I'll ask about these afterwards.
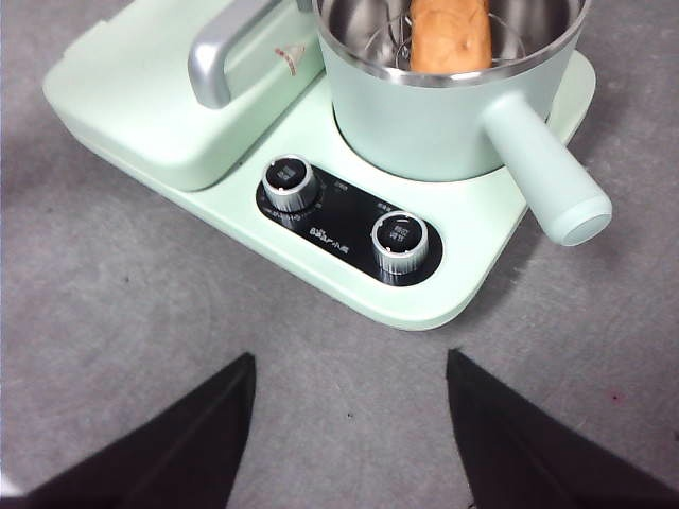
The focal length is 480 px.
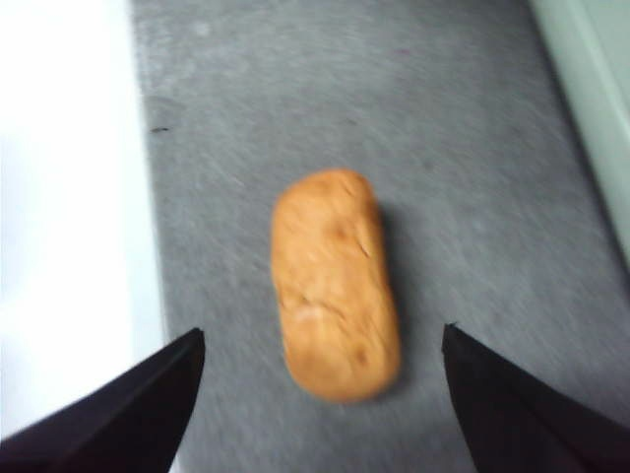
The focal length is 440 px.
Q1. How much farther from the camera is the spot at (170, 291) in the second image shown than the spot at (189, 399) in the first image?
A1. 12.2 cm.

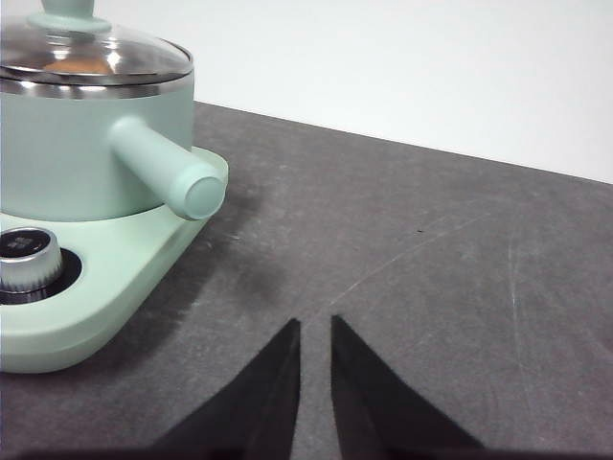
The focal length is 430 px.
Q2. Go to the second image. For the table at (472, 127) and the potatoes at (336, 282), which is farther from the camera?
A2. The table.

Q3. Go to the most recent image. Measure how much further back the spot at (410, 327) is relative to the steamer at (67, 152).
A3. 7.1 cm.

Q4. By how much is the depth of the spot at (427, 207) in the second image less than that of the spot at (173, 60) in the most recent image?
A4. 6.9 cm.

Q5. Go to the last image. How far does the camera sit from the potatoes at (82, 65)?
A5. 24.5 cm.

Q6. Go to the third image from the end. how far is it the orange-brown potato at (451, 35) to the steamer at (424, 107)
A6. 5.0 cm.

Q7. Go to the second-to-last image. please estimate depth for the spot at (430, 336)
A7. 21.0 cm.

